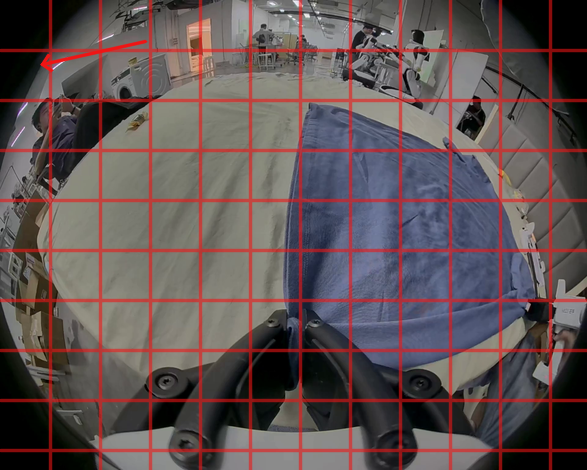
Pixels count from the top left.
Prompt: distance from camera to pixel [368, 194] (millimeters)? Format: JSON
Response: {"estimate_mm": 197}

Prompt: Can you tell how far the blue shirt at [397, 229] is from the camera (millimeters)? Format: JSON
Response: {"estimate_mm": 175}

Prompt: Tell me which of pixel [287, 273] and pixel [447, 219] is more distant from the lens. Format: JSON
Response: {"estimate": "pixel [447, 219]"}

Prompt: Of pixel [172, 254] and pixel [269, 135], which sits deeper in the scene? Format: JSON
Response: {"estimate": "pixel [269, 135]"}

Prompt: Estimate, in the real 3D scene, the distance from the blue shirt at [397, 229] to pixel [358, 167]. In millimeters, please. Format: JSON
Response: {"estimate_mm": 104}

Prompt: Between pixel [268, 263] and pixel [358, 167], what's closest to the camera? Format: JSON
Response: {"estimate": "pixel [268, 263]"}

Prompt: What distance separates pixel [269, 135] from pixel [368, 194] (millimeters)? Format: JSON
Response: {"estimate_mm": 181}

